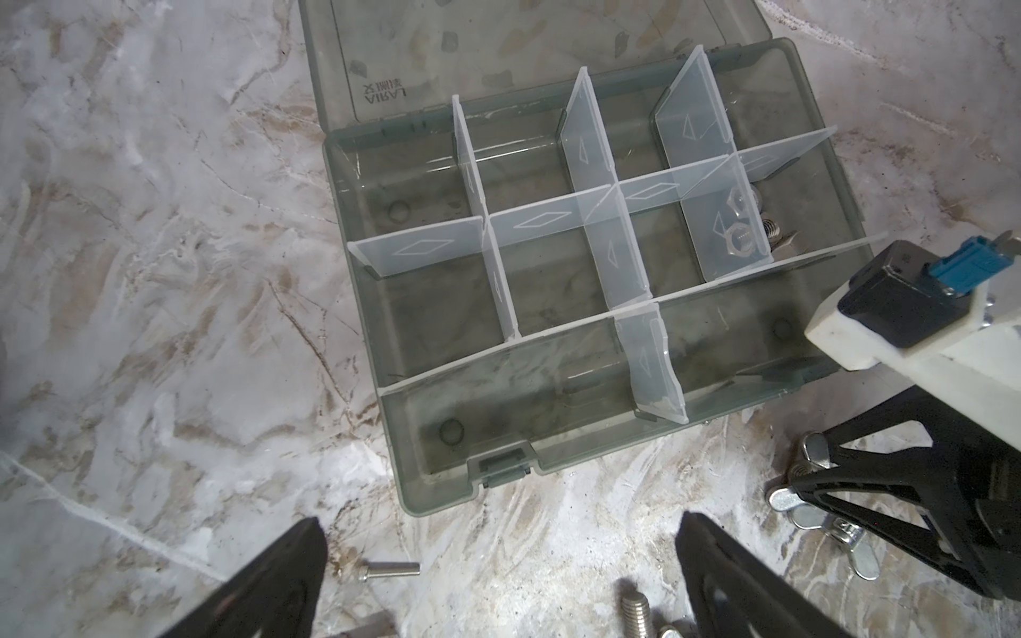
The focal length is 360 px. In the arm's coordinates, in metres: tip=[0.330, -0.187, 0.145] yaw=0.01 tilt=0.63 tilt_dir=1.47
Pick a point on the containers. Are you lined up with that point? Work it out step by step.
Containers: at (544, 287)
Spot straight below the gripper: (487, 470)
Gap right in the image ~ 0.040 m
Gap up in the image ~ 0.104 m
Image right, in the arm's axes = (cos(yaw), sin(yaw)) = (cos(0.01), sin(0.01)) = (1.000, 0.010)
Image up, in the arm's axes = (-sin(yaw), cos(yaw)) = (-0.010, 1.000)
Move = gap right * image right + gap up * image up = 0.040 * (1.000, 0.010) + 0.104 * (-0.010, 1.000) = (0.039, 0.104) m
Target = tip + move = (0.330, -0.187) + (0.039, 0.104) = (0.369, -0.083) m
Length of the move = sqrt(0.039**2 + 0.104**2) = 0.111 m
Lined up (within 0.02 m)? 0.111 >= 0.02, so no
